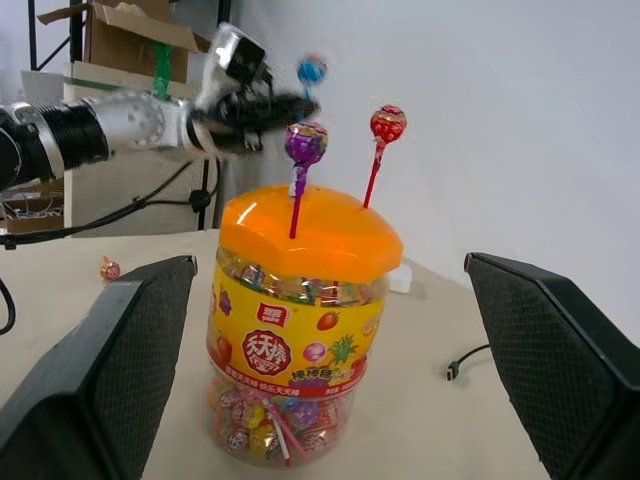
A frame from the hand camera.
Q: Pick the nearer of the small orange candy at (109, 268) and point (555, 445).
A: Point (555, 445).
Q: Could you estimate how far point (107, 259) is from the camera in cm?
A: 56.1 centimeters.
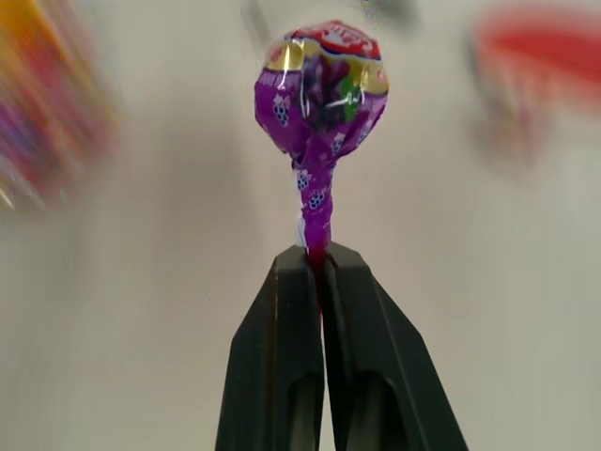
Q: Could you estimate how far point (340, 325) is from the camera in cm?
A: 6.6 centimeters.
